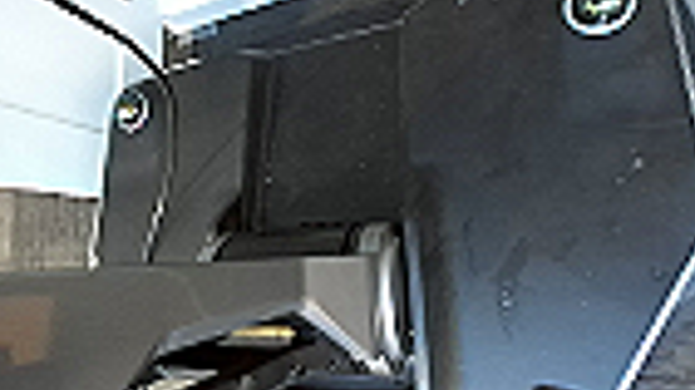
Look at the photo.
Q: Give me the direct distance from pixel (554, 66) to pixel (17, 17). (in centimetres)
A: 66.5
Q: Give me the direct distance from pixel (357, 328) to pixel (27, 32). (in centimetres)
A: 61.0
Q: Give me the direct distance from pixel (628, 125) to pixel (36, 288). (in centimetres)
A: 42.3
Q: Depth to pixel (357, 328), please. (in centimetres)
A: 29.6
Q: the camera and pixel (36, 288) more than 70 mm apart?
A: Yes.
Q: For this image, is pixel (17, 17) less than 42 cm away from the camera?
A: No.
